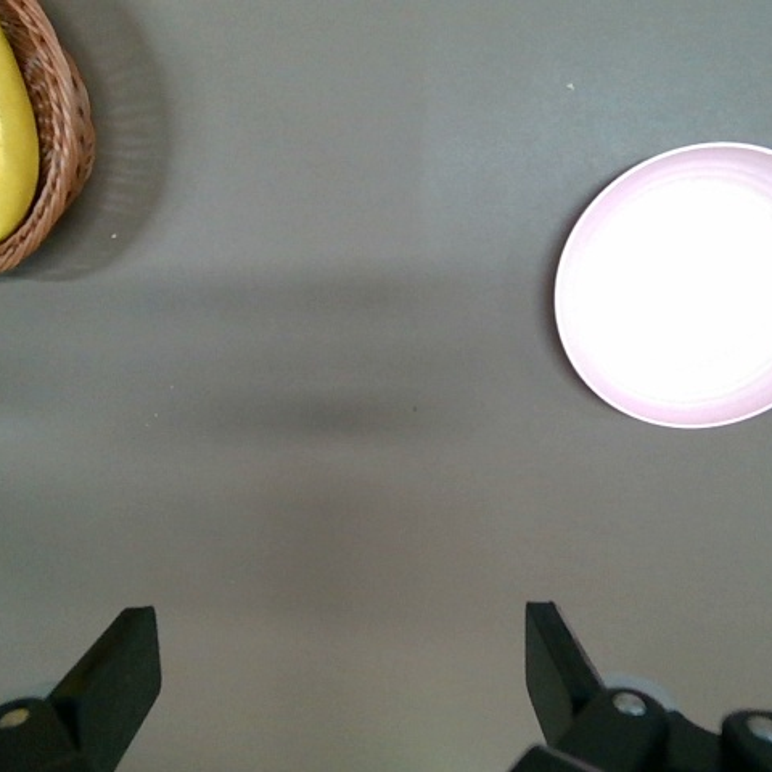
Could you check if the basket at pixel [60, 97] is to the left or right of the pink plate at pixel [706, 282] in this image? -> left
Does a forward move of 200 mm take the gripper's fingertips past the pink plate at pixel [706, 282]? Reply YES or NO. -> NO
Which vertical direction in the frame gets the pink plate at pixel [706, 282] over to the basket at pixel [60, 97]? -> up
